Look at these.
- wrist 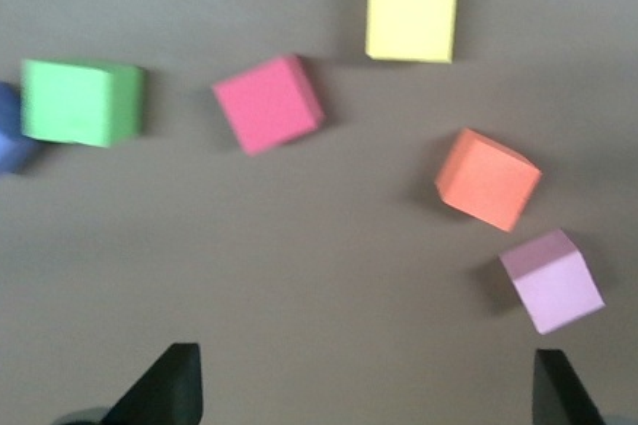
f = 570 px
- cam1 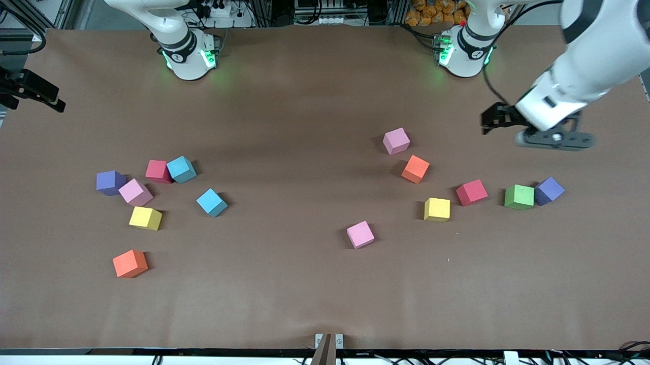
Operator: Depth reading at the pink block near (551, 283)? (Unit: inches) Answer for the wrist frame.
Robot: 19.5
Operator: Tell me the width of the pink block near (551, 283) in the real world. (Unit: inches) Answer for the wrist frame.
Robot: 2.6
